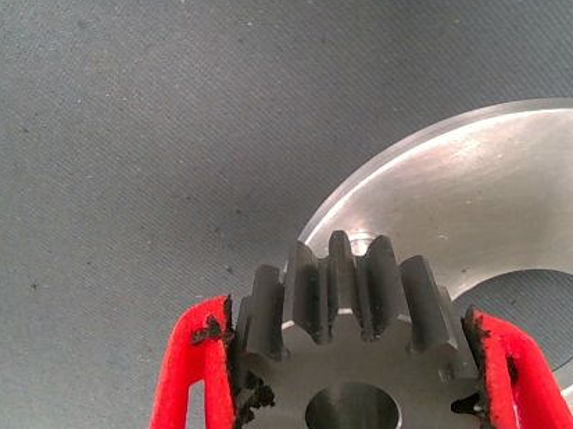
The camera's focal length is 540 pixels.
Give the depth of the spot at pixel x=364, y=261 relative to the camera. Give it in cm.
9.4
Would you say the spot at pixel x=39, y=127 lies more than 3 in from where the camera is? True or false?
true
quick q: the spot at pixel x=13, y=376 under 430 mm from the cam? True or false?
true
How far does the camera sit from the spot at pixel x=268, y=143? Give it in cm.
13.4
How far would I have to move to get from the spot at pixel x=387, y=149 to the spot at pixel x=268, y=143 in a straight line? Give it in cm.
3.0
